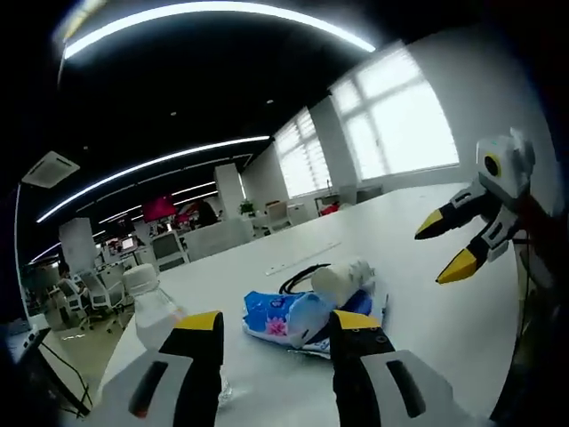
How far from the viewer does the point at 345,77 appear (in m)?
2.282

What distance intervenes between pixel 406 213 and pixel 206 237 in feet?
4.114

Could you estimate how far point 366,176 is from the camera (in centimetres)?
272.2

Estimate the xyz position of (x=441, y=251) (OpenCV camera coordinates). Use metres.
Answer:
(0.372, 0.058, 0.315)

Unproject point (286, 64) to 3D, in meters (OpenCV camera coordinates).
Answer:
(0.088, -2.359, 2.002)

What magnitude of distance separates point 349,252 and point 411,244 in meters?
0.184

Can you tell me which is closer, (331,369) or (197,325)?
(197,325)

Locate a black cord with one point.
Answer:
[298,275]

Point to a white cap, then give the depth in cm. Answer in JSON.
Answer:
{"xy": [140, 277], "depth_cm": 12.1}

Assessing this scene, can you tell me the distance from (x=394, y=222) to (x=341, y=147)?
275.3 cm

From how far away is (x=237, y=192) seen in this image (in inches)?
211.16

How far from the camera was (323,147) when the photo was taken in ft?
11.049

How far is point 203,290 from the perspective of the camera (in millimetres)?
529

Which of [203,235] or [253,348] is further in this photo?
[203,235]

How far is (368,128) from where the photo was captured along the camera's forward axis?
2371 mm

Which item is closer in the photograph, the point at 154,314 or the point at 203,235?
the point at 154,314

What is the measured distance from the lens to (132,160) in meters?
2.997

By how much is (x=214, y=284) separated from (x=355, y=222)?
0.679 meters

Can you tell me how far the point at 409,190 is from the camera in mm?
1368
